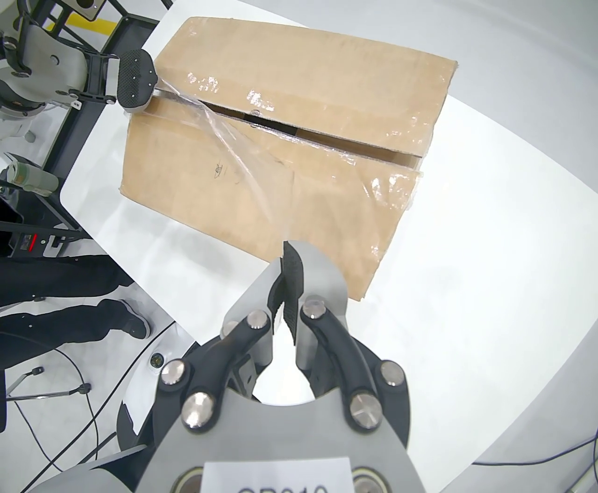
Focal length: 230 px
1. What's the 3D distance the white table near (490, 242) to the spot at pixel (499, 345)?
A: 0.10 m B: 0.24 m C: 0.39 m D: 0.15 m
D
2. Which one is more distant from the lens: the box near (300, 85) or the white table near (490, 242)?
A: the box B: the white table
B
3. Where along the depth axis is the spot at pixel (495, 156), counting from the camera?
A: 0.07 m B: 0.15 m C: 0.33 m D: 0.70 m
C
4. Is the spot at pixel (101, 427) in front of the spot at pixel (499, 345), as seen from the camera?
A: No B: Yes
A
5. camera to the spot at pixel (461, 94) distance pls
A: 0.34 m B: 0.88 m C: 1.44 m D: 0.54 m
B
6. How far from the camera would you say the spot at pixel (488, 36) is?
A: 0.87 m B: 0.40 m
A
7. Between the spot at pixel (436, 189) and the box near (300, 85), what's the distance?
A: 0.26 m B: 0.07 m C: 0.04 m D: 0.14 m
A
